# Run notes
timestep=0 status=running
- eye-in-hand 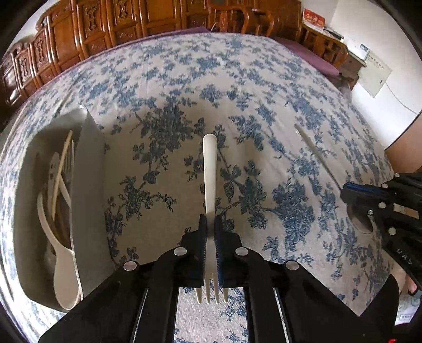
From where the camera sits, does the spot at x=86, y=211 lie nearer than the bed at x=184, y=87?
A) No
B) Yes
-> B
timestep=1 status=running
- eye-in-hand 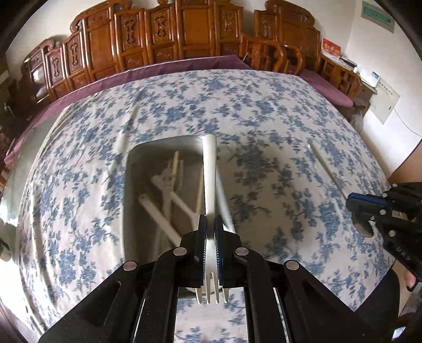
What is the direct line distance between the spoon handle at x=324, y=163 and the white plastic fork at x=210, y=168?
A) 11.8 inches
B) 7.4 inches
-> A
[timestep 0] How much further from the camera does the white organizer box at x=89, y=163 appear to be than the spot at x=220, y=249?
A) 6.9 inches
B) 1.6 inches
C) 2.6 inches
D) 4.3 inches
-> B
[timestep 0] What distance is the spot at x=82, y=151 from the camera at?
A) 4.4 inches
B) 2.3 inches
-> A
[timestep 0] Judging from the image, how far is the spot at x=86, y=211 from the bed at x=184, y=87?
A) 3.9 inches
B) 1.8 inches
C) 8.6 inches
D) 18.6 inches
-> C
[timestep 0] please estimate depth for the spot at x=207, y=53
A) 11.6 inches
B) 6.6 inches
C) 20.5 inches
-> A
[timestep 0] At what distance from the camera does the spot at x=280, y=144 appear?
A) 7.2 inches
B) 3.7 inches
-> A
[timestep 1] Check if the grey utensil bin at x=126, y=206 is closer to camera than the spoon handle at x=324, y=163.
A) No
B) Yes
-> B
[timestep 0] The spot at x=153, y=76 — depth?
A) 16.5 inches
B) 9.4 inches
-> B
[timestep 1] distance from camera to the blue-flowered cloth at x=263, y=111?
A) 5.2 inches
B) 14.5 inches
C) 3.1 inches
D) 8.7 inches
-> B
